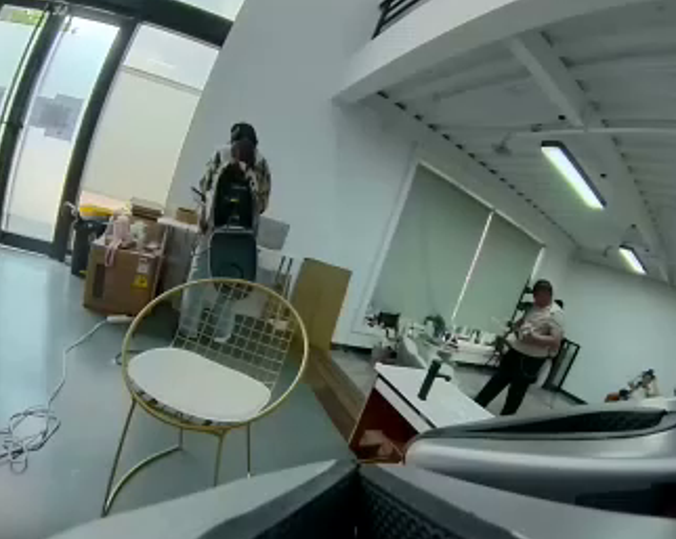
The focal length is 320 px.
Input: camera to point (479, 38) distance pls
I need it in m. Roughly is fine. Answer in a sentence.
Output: The depth at point (479, 38) is 1.6 m.
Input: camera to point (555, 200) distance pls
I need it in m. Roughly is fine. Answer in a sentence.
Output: The depth at point (555, 200) is 4.0 m.
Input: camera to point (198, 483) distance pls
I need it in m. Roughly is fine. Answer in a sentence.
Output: The depth at point (198, 483) is 0.9 m.
